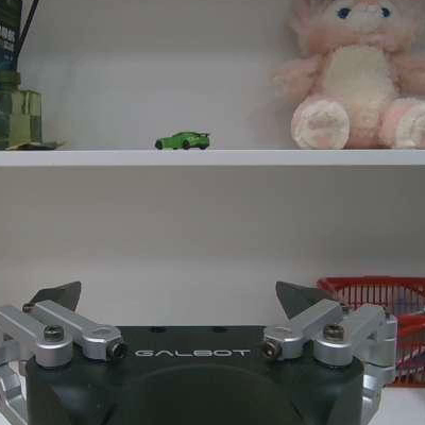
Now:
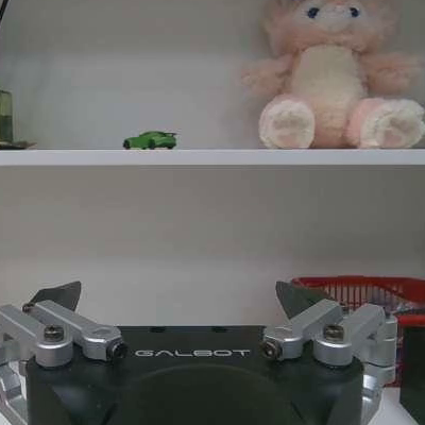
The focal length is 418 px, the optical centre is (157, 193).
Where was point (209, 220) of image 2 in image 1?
[235, 220]
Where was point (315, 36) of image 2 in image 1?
[346, 36]
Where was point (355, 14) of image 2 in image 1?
[386, 14]
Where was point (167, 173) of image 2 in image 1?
[193, 174]
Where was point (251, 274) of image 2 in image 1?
[276, 274]
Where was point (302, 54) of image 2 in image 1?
[333, 54]
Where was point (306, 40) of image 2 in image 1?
[337, 41]
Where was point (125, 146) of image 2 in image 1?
[158, 146]
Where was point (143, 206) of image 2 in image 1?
[169, 206]
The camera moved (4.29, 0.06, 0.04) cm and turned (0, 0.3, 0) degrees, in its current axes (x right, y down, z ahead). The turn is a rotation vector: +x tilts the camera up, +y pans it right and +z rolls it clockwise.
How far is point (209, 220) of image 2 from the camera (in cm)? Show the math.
Same point in image 1: (235, 220)
Lens distortion: small
Without the rotation = (235, 220) rotated by (0, -0.3, 0) degrees = (233, 220)
Disparity in x = 233 − 209 = 24 px
Pixels from centre = 233 − 157 = 76 px
Depth = (focal length × move right − pixels from centre × move ahead) ÷ disparity = (418 × 4.29 − 76 × 0.04) ÷ 24 = (1793.22 − 3.04) ÷ 24 = 1790.18 ÷ 24 = 74.6 cm
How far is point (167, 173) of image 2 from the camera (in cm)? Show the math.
Same point in image 1: (193, 174)
Lens distortion: small
Without the rotation = (193, 174) rotated by (0, -0.3, 0) degrees = (191, 174)
Disparity in x = 191 − 167 = 24 px
Pixels from centre = 191 − 157 = 34 px
Depth = (focal length × move right − pixels from centre × move ahead) ÷ disparity = (418 × 4.29 − 34 × 0.04) ÷ 24 = (1793.22 − 1.36) ÷ 24 = 1791.86 ÷ 24 = 74.7 cm
